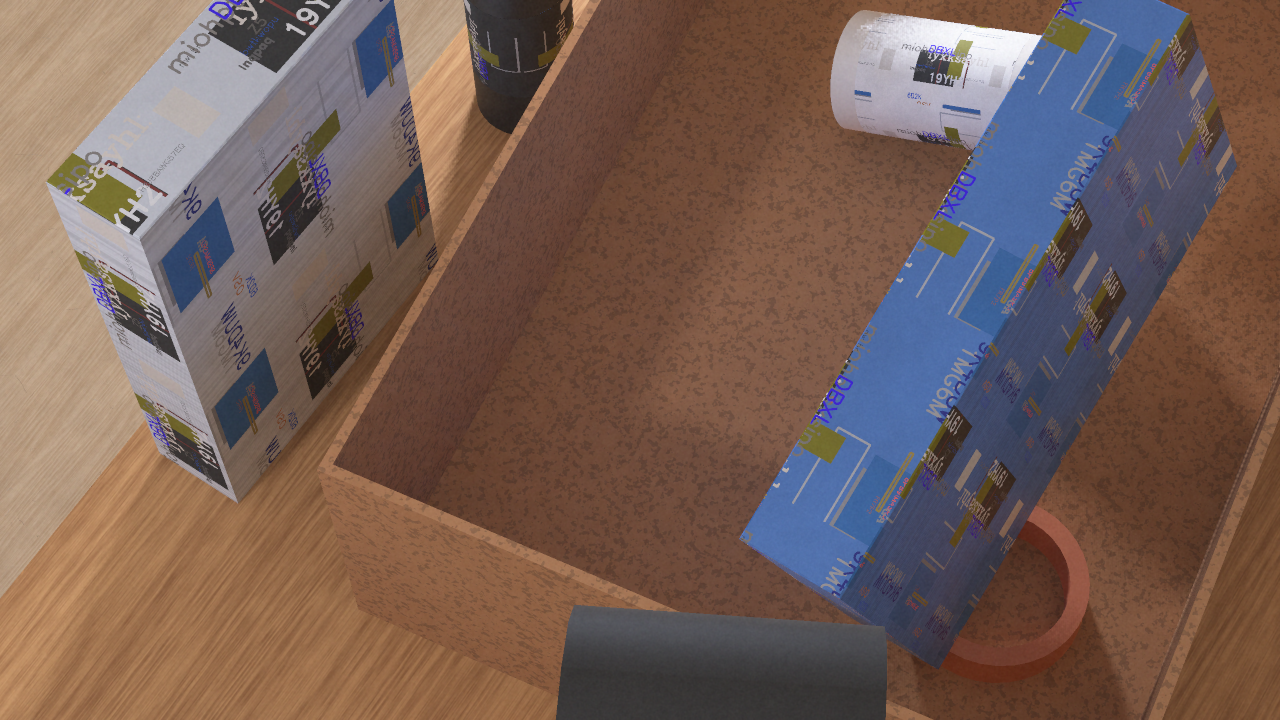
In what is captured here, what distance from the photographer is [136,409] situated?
2318 mm

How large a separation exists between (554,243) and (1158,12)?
0.40 m

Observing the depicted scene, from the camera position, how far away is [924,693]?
130.0cm

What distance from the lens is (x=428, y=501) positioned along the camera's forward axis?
1357mm

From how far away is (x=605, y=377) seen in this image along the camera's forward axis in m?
1.39

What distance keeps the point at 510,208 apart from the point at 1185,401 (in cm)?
38.7

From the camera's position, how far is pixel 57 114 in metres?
2.47

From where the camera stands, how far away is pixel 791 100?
58.06 inches

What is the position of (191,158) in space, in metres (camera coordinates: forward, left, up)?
(1.135, 0.202, 0.091)

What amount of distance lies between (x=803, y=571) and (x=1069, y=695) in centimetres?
25.5

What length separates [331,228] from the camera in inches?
50.56

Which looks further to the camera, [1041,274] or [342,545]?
[342,545]

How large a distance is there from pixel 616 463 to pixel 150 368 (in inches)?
10.23

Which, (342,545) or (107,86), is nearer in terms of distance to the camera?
(342,545)

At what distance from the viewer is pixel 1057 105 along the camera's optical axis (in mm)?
1127

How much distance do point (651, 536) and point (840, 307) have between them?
0.17 metres

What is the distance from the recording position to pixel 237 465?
1.33 metres

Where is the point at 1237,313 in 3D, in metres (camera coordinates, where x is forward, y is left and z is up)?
(1.403, -0.332, 0.026)

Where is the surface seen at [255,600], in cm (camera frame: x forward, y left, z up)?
(133.4, 20.4, -12.7)

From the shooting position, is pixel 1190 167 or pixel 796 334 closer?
pixel 1190 167

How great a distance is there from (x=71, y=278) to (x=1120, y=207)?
1.44 m

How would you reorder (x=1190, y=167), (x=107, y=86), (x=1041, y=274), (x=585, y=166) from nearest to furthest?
(x=1041, y=274) < (x=1190, y=167) < (x=585, y=166) < (x=107, y=86)

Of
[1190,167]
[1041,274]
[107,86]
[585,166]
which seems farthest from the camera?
[107,86]
